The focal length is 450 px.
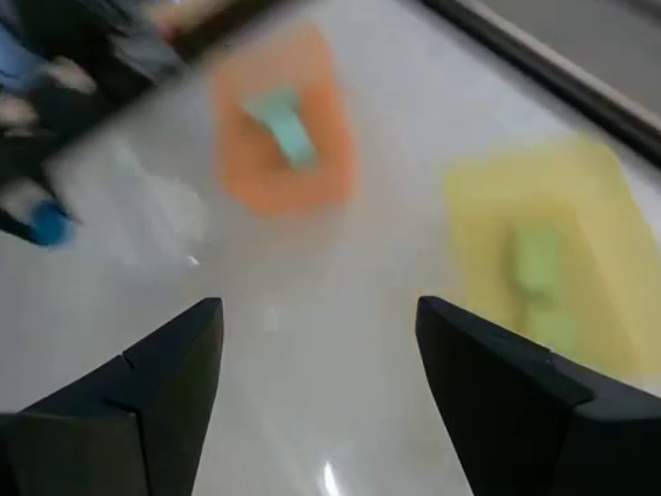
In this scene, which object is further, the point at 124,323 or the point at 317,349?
the point at 124,323

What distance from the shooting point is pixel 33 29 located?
1.425 feet

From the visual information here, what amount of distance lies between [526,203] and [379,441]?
242 millimetres

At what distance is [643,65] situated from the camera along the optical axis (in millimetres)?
455

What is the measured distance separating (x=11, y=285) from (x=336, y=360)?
1.275 ft

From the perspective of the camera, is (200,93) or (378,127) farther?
(200,93)

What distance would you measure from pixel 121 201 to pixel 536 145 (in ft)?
1.457

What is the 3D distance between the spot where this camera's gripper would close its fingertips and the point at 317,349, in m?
0.294

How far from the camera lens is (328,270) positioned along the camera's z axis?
16.69 inches

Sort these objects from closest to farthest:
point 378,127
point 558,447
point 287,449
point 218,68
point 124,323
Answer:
point 558,447 → point 287,449 → point 124,323 → point 378,127 → point 218,68

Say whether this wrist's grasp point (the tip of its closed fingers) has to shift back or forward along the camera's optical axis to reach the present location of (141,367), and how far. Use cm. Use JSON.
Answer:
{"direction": "back", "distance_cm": 4.1}

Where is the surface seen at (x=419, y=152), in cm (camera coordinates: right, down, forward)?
(8.8, -9.6, 46.2)

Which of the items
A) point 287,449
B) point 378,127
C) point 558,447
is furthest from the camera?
point 378,127

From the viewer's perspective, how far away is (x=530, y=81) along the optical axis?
0.472 meters

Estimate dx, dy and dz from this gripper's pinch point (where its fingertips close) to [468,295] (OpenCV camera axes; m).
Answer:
(0.116, 0.022, 0.283)

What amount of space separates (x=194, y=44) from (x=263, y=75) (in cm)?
13.2

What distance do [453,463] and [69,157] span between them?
55.5cm

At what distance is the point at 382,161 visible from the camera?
1.523 feet

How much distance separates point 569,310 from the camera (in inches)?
14.67

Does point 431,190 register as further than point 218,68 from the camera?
No

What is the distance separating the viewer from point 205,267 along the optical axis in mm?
448

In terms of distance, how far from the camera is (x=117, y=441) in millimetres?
52

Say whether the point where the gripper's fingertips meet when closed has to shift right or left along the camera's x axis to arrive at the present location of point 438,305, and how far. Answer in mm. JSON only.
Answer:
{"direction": "right", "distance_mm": 24}

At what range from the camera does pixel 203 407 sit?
0.087 metres

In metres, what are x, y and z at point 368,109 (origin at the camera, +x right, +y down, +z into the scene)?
(0.040, -0.151, 0.496)

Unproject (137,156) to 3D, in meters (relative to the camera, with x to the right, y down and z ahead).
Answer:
(-0.239, -0.113, 0.532)

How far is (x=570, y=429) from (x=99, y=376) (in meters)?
0.067
